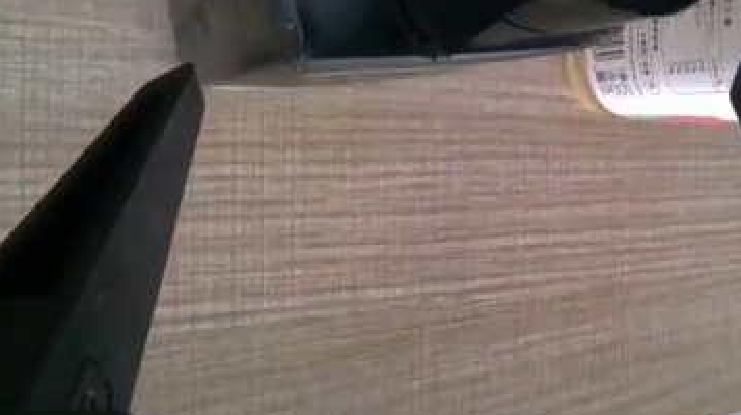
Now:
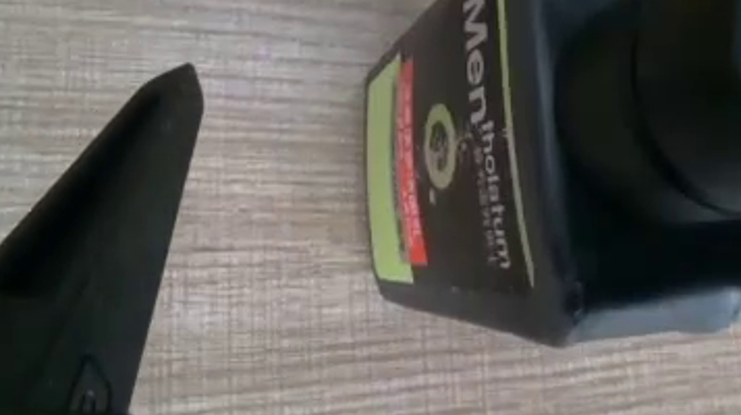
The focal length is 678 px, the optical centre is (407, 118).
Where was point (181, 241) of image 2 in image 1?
out of view
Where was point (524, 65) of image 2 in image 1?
moved
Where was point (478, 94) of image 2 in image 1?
moved
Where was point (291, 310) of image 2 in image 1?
[92, 90]
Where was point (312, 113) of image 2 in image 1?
out of view
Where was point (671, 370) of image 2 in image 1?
[480, 181]
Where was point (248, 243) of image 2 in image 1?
[44, 18]
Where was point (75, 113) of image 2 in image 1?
out of view
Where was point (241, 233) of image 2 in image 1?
[37, 7]
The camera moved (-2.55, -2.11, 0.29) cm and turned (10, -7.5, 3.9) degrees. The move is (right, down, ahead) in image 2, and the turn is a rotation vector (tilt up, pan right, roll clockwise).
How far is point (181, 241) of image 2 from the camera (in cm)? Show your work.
Match in image 1: out of view, so can't triangulate
Estimated depth ≈ 16.5 cm
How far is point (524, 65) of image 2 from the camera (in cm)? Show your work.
Match in image 1: it moved, so can't triangulate
Estimated depth ≈ 10.4 cm
